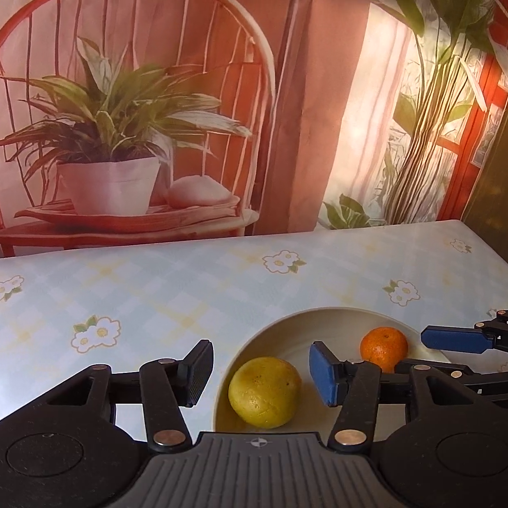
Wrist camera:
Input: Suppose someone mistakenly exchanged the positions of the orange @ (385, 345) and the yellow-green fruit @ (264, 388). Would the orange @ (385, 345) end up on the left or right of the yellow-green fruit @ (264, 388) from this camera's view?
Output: Left
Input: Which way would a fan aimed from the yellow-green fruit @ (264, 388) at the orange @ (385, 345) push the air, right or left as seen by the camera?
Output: Right
